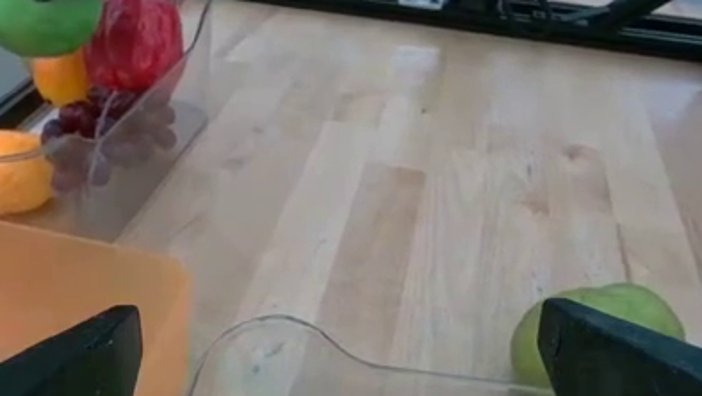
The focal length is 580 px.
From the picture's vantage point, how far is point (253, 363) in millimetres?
316

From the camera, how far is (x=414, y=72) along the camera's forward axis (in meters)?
0.60

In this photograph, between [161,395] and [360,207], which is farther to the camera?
[360,207]

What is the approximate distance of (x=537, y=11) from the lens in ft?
2.27

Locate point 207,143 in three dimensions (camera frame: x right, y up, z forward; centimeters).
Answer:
(-12.0, 4.5, 47.2)

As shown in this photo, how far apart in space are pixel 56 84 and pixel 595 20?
55.4 centimetres

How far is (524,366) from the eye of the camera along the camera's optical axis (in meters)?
0.31

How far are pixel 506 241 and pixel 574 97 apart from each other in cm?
23.3

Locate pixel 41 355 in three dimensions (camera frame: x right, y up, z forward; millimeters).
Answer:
(-44, -22, 76)

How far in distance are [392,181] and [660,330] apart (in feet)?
0.71

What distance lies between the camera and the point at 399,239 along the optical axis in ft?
1.33

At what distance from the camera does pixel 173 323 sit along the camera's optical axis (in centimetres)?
27.3

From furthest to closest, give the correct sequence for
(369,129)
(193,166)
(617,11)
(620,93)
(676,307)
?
(617,11), (620,93), (369,129), (193,166), (676,307)

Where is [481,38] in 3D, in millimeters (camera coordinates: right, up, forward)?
(142, 176, 668)

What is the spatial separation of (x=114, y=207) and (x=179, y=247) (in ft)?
0.17

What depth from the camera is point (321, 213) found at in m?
0.42

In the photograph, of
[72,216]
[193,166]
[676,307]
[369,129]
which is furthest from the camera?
[369,129]

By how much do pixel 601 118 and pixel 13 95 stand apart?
52.4 cm

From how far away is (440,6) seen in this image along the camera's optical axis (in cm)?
68.2

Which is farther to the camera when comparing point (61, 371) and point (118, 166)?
point (118, 166)

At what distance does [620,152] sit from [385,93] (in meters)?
0.21

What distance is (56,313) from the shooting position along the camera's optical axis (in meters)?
0.32

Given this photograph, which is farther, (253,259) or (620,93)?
(620,93)
